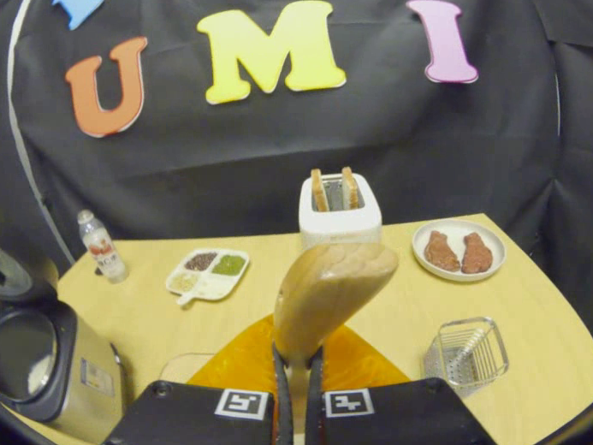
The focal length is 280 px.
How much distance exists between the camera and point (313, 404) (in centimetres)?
6.9

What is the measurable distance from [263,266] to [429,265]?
0.321 metres

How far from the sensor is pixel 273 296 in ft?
1.528

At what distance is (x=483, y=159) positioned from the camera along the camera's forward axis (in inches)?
25.49

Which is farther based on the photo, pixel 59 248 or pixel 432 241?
pixel 59 248

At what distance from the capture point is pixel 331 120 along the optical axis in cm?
62.5

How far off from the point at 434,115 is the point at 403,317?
0.568 meters

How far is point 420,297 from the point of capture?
1.349ft

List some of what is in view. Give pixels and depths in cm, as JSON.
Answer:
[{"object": "wooden spoon", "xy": [332, 292], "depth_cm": 8.0}]

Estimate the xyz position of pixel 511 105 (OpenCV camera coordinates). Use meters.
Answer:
(0.655, -0.384, 0.560)

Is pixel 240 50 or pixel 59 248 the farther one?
pixel 59 248

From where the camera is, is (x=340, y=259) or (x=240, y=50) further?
(x=240, y=50)

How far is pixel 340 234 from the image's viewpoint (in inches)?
14.72

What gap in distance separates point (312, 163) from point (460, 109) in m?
0.454

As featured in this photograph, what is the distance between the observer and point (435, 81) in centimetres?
56.0

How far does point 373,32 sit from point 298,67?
0.233m

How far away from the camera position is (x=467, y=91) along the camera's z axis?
56.3 cm

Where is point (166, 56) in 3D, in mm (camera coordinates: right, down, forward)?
(-339, -487, 528)
